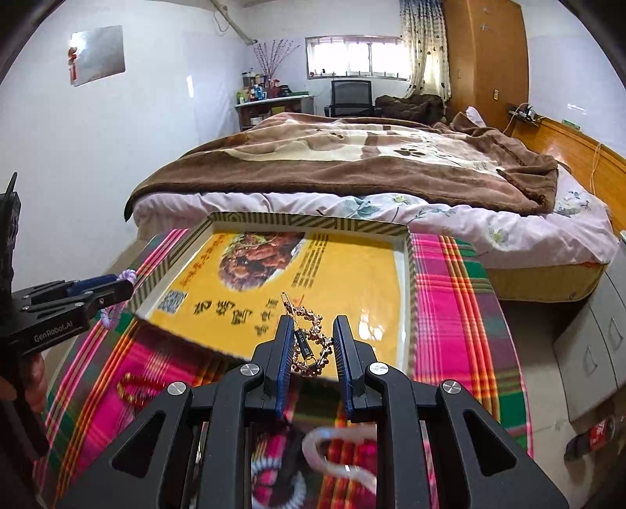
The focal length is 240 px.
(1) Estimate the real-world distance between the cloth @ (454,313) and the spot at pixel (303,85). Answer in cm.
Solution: Close to 277.9 centimetres.
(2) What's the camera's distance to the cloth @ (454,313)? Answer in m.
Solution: 0.239 metres or so.
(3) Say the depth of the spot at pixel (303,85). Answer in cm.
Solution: About 213.7 centimetres from the camera.
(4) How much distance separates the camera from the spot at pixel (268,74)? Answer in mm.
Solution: About 2064 millimetres from the camera.
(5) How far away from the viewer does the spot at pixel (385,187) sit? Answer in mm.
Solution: Maybe 592 millimetres.
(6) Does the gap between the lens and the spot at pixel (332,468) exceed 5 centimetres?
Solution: yes
